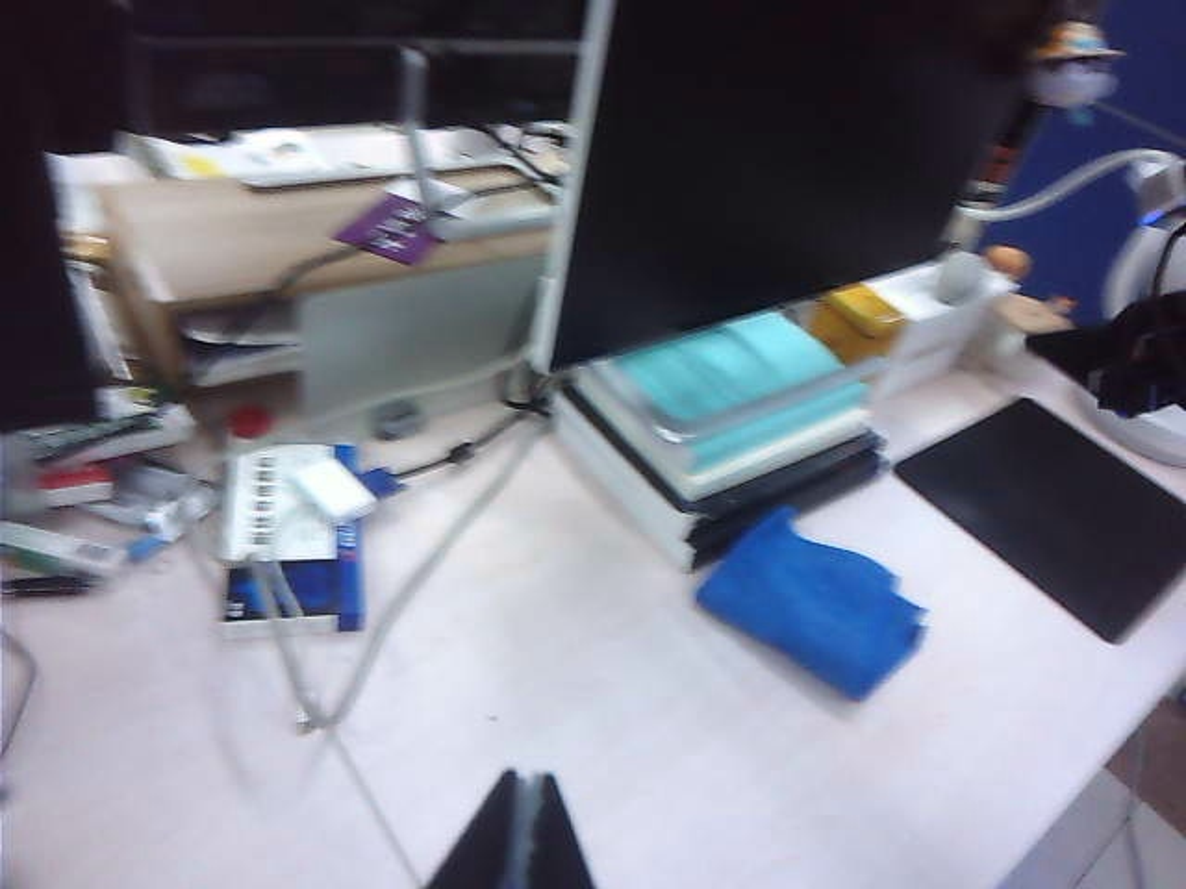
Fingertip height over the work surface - 46.5 cm
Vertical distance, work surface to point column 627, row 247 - 28.0 cm
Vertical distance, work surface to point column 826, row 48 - 41.2 cm
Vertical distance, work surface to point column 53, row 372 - 28.3 cm
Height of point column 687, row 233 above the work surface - 28.1 cm
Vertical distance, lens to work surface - 55.7 cm
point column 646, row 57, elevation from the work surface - 40.9 cm
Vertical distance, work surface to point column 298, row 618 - 2.0 cm
